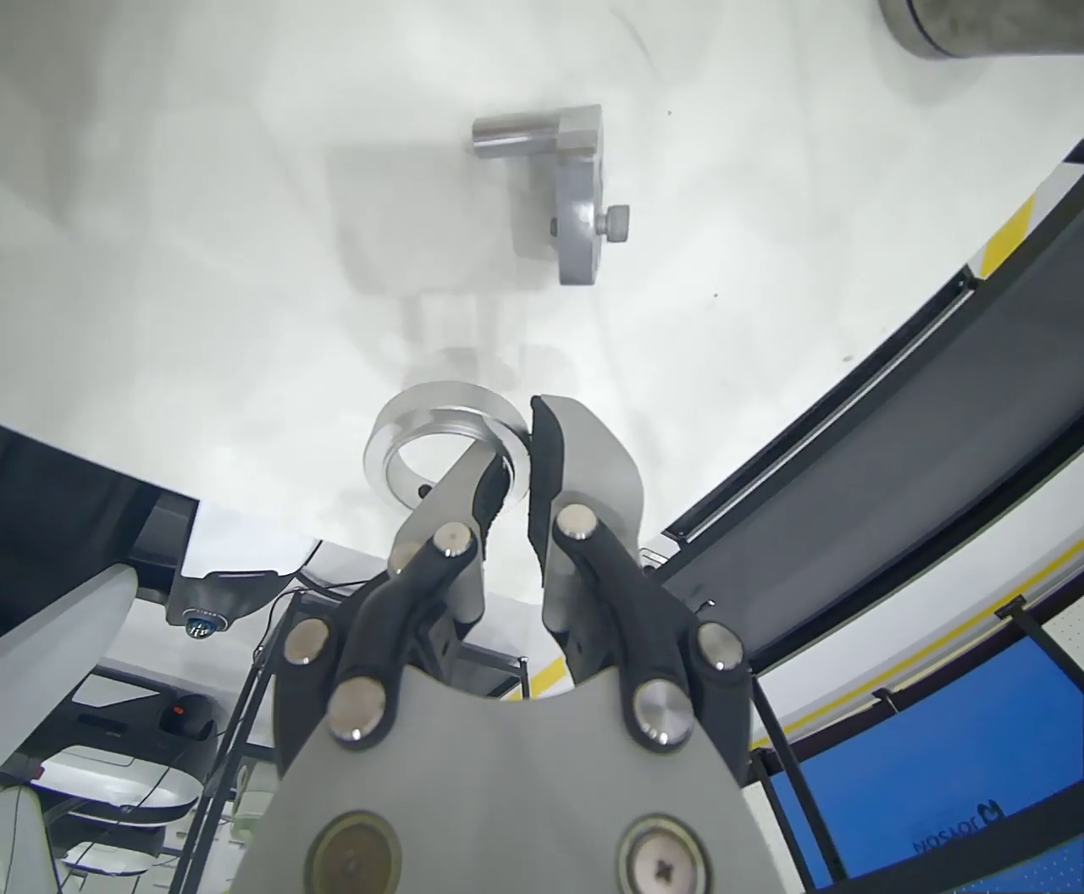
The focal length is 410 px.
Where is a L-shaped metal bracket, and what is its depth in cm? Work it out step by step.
Pixel: (574, 197)
Opposite edges: (533, 113), (581, 285)
Size in pixels = sqrt((581 - 533)**2 + (285 - 113)**2) = 179 px
Actual size ~ 4.5 cm
Distance = focal length * actual size / size in pixels = 410 * 4.5 / 179 = 10.3 cm
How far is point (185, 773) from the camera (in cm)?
121.5
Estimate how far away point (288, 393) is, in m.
0.156
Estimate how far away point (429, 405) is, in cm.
10.8
